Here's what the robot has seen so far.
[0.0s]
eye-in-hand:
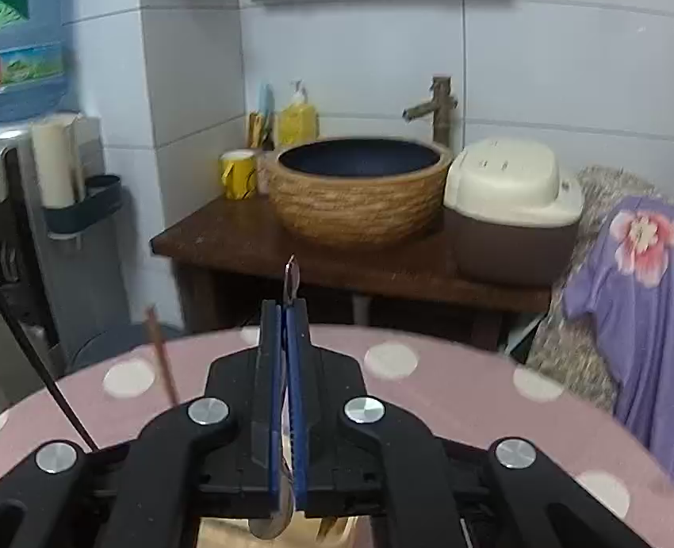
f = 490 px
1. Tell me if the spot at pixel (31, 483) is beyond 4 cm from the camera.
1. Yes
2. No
1.
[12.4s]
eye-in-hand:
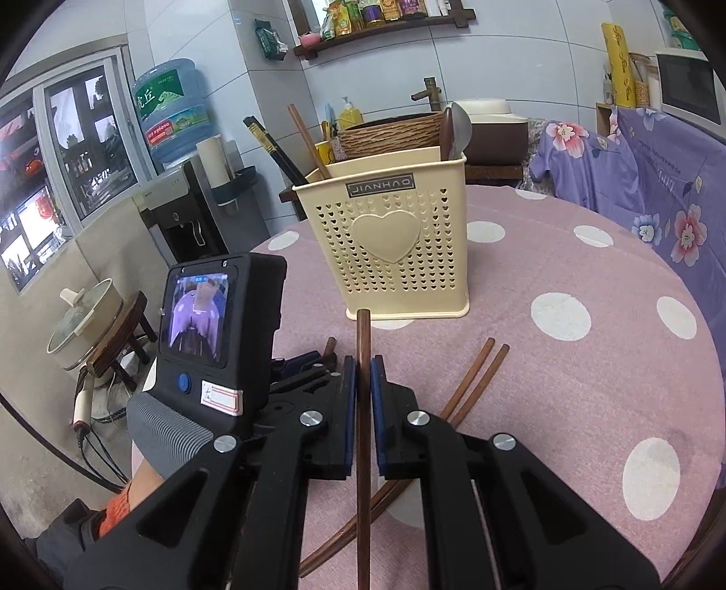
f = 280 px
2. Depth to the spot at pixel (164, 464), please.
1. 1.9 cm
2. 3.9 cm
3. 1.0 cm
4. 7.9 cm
4.
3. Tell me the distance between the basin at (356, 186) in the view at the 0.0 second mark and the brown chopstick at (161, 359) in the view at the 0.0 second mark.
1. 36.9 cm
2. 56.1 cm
2.
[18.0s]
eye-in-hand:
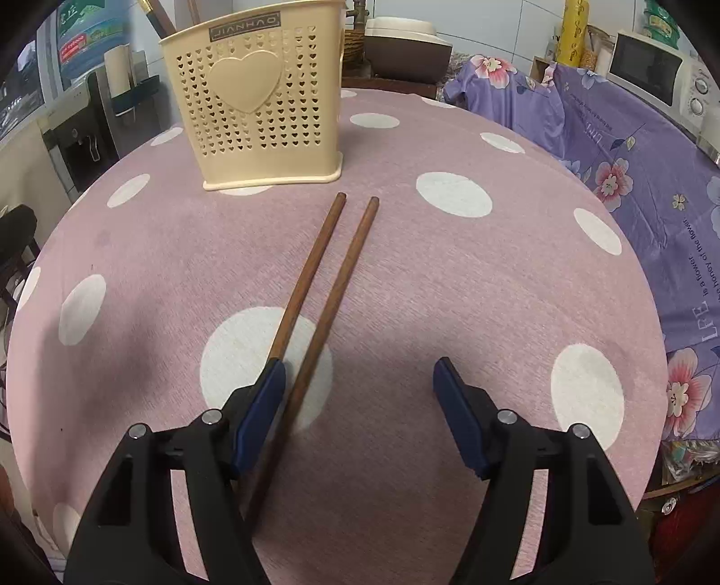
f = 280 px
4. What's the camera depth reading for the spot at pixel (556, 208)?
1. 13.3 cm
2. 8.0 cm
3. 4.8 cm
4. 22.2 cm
4.
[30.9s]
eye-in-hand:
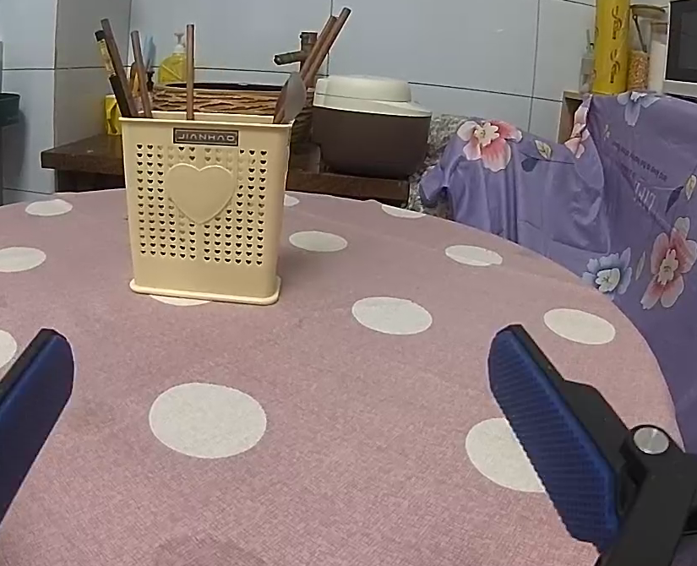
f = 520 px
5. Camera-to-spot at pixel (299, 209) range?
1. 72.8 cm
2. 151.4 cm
1.
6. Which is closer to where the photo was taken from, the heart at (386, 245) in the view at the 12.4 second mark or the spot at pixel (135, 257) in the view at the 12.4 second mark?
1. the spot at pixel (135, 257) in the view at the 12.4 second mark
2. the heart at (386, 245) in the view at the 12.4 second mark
2.
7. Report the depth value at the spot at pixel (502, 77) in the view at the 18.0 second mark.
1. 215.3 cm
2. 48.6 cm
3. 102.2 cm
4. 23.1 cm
2.
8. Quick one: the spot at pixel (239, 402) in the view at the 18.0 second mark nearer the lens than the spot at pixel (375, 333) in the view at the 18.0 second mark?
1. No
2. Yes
2.
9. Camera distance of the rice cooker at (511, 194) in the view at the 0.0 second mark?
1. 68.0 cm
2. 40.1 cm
1.
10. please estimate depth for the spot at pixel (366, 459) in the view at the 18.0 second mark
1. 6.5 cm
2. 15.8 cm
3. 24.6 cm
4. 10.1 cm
4.
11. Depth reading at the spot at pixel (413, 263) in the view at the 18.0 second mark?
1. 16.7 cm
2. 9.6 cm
1.
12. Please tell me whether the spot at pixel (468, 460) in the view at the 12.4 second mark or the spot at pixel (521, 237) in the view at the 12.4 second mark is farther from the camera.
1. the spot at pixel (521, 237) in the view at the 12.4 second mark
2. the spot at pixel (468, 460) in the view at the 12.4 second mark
1.
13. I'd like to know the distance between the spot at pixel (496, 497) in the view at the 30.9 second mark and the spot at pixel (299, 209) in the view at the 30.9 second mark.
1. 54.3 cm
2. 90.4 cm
1.
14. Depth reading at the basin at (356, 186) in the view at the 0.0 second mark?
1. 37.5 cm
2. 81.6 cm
2.
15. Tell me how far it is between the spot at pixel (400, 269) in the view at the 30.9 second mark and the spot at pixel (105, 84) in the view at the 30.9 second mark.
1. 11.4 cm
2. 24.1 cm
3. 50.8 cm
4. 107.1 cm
4.
